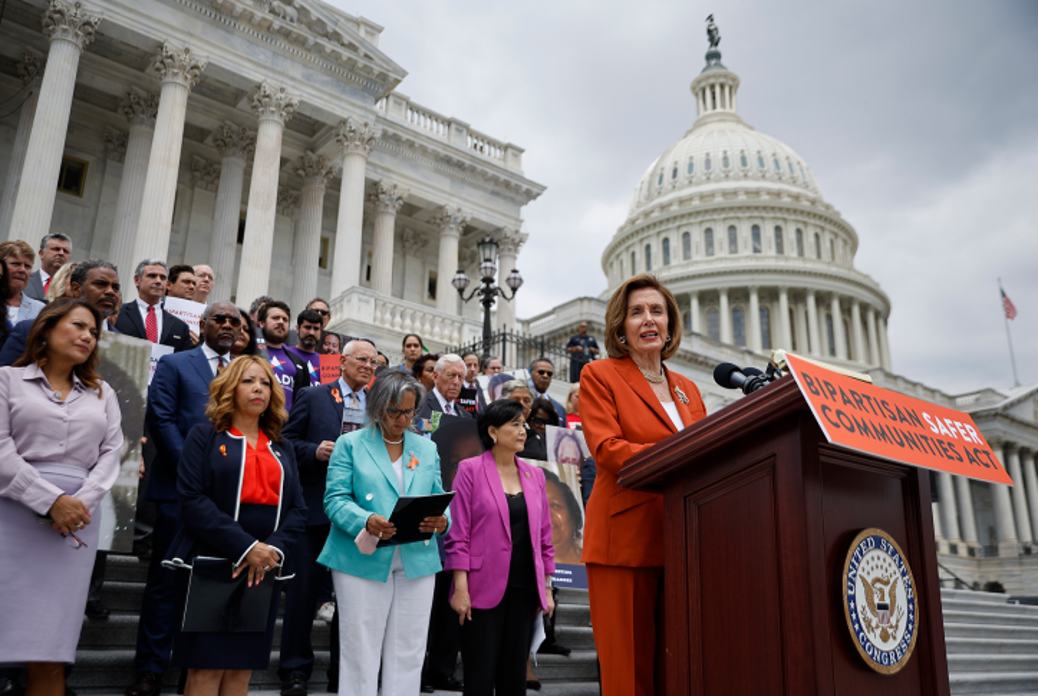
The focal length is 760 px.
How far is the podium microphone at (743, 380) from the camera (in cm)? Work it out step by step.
Edges: (714, 368), (772, 380)
Actual size across the view ≈ 25.4 cm
Apparent size = √((772 - 714)² + (380 - 368)²) = 59 px
Depth = focal length · actual size / apparent size = 760 · 25.4 / 59 = 327.2 cm
